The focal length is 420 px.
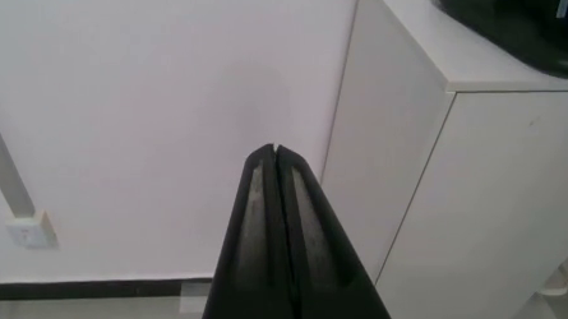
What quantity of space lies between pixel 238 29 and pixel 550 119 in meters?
0.292

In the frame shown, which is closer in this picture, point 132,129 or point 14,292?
point 132,129

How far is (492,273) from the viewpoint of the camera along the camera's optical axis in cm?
43.2

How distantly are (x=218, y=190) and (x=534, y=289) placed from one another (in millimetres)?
392

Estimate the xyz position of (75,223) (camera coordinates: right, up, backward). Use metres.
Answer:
(-0.311, -0.096, -0.593)

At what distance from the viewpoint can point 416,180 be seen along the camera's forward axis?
0.322m

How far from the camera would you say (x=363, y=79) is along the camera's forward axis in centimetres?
42.7

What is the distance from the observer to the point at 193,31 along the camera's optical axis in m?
0.439

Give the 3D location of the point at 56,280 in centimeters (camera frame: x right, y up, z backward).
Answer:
(-39.0, -20.7, -67.1)

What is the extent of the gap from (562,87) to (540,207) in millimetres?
127

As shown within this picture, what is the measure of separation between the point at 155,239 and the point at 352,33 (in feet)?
1.377

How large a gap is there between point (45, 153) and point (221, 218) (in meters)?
0.263

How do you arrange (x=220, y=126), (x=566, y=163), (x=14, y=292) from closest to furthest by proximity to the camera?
(x=566, y=163)
(x=220, y=126)
(x=14, y=292)

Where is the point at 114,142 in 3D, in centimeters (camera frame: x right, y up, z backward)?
(-21.5, 2.2, -51.1)

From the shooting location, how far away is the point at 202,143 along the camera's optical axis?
532mm

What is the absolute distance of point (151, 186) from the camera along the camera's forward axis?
568 millimetres

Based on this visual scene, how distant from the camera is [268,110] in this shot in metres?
0.515

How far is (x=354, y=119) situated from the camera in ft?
1.501

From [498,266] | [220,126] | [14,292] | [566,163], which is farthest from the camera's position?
[14,292]

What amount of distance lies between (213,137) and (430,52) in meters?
0.302

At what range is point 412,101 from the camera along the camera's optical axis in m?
0.321

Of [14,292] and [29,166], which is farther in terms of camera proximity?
[14,292]

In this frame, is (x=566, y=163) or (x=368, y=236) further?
(x=368, y=236)
